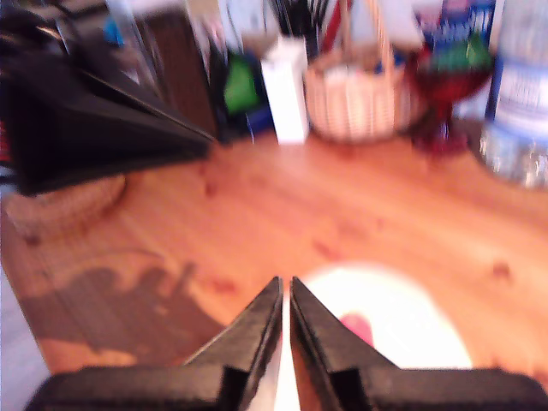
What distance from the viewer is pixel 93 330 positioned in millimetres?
471

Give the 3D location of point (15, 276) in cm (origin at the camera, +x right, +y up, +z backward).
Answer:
(-38.5, -10.5, -57.2)

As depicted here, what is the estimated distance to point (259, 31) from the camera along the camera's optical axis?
2.592ft

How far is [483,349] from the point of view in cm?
37.3

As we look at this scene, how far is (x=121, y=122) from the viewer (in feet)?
0.607

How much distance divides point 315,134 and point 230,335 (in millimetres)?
695

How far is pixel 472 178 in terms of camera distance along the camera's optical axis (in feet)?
1.881

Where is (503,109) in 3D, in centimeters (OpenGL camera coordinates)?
(28.1, 12.1, -49.2)

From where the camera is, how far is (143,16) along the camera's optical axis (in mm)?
616

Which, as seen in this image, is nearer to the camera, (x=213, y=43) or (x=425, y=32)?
(x=425, y=32)

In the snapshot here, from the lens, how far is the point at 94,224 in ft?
2.113

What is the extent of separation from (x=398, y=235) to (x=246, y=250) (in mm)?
205

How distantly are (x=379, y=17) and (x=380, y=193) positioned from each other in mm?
247

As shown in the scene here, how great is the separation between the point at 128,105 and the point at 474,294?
392mm

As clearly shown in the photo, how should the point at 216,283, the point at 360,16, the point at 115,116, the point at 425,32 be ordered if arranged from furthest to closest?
the point at 360,16 → the point at 425,32 → the point at 216,283 → the point at 115,116

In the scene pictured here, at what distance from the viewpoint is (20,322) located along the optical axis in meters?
0.497

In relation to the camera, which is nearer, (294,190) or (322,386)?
(322,386)

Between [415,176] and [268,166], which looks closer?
[415,176]

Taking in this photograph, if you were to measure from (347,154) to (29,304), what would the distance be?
0.529m

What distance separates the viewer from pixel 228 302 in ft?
1.543

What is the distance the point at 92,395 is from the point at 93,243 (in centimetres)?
61.1

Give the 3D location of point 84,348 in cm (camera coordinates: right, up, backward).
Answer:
(-22.5, -16.6, -45.3)

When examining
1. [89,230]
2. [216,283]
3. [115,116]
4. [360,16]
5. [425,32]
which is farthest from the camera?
[360,16]
